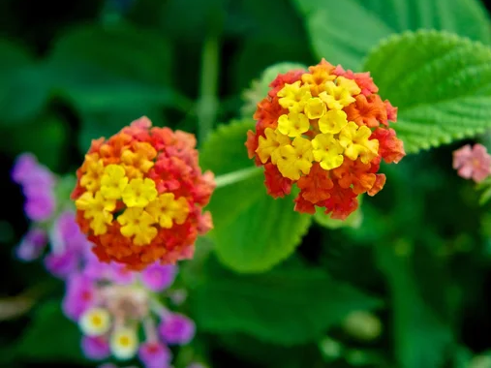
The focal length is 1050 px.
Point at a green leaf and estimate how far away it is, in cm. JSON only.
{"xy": [381, 4], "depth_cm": 26.3}
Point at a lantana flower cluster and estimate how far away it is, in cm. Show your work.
Position in the image: (323, 138)
Edge pixels: (296, 71), (352, 210)
Apparent size = √((352 − 296)² + (210 − 71)²) = 150 px
Real size ≈ 2.7 cm
Depth = focal length × real size ÷ apparent size = 1050 × 2.7 ÷ 150 = 18.9 cm
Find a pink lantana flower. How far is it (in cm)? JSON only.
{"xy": [473, 163], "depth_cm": 20.9}
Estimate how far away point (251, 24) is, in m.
0.317
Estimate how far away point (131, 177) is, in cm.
19.5
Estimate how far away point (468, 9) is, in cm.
25.4
